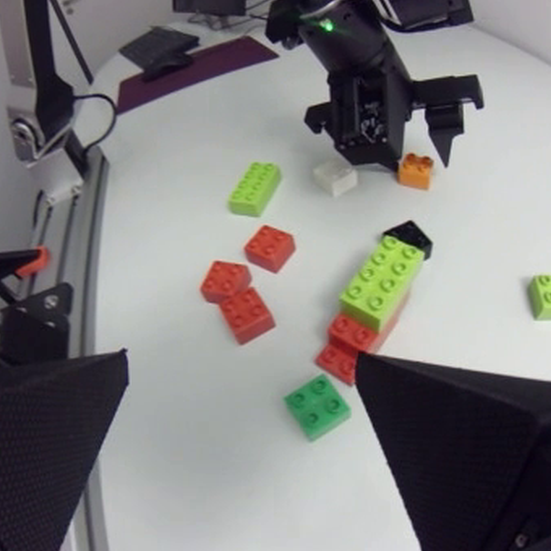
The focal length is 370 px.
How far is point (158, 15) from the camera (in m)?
2.226
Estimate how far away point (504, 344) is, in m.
0.218
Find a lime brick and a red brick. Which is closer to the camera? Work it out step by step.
Lime brick: pixel (252, 195), depth: about 35.5 cm
Red brick: pixel (269, 247), depth: about 30.6 cm
Comparison: 30.6 < 35.5
Closer: red brick
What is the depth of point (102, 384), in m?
0.092
